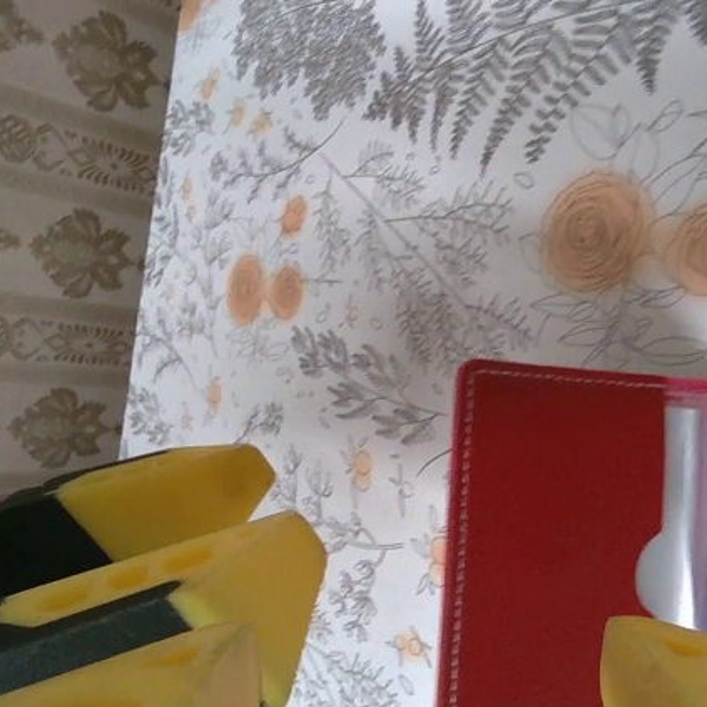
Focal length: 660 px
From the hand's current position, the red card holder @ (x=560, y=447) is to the right.
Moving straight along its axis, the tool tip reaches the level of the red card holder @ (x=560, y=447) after 7.7 centimetres.
